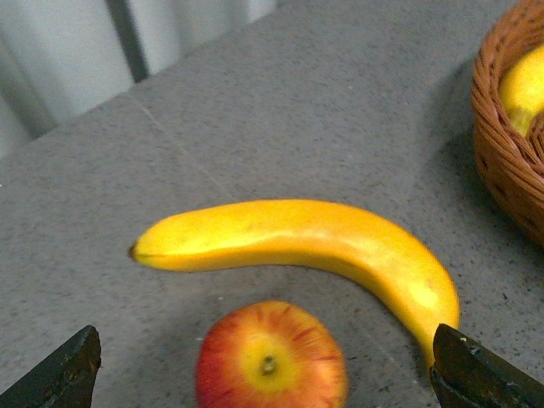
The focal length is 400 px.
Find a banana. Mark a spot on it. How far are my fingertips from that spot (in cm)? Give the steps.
Where the fingertips would meet: pixel (257, 331), depth ≈ 10.2 cm
Banana: pixel (342, 240), depth ≈ 21.2 cm
Ahead = object depth − fingertip depth = 21.2 − 10.2 = 11.0 cm
Right of the fingertips ≈ 5.4 cm
Down from the fingertips ≈ -2.5 cm
Straight-line distance = √(ahead² + right² + down²) = √(11.0² + 5.4² + (-2.5)²) = 12.5 cm
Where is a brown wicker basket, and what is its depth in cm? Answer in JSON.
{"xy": [509, 159], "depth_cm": 20.4}
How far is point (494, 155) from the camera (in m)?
0.214
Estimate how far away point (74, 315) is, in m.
0.247
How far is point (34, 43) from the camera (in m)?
0.301
